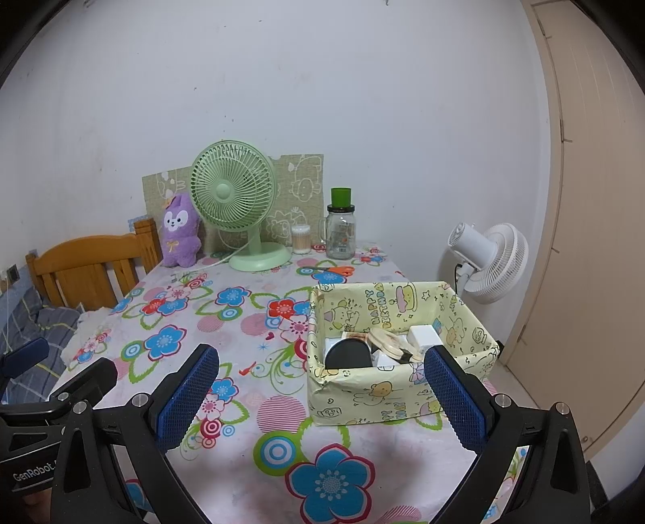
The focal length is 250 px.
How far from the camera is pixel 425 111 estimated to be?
2.026 feet

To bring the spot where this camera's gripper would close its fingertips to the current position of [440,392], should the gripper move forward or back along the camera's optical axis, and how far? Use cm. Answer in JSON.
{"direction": "back", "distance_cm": 4.2}

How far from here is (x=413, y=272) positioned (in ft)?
2.851

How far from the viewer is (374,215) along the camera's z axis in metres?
0.763

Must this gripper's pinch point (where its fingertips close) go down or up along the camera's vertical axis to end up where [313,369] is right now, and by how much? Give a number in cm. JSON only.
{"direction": "down", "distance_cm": 4.1}

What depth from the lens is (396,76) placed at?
0.563 m

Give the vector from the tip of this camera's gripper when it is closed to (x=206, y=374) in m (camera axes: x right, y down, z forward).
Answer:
(-0.051, 0.006, -0.035)

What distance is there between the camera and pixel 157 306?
1.512 feet

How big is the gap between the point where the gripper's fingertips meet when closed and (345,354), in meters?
0.140

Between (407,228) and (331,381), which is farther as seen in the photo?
(407,228)

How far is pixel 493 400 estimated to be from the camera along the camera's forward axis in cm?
6.3

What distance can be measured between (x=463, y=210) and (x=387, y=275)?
48.3 cm

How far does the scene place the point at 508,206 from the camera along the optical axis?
2.550 feet

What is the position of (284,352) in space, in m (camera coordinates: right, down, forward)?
(-0.054, 0.112, 0.351)

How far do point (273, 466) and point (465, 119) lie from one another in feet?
3.351

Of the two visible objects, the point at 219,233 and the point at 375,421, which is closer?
the point at 375,421

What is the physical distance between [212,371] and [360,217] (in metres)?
0.724

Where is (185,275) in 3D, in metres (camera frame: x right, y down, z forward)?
(-0.360, -0.002, 0.596)

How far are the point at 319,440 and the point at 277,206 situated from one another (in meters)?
0.646

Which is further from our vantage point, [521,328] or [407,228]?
[521,328]

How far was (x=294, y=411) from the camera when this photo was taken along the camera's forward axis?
0.844ft

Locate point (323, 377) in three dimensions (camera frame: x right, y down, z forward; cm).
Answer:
(0.2, 8.2, 19.1)

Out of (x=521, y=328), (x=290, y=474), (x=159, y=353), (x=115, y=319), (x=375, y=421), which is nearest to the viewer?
(x=290, y=474)

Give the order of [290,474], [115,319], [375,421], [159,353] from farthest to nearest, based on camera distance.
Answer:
[115,319] → [159,353] → [375,421] → [290,474]

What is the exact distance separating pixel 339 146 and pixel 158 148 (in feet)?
1.881

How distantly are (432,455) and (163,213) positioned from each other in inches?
35.00

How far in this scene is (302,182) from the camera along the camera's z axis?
0.701m
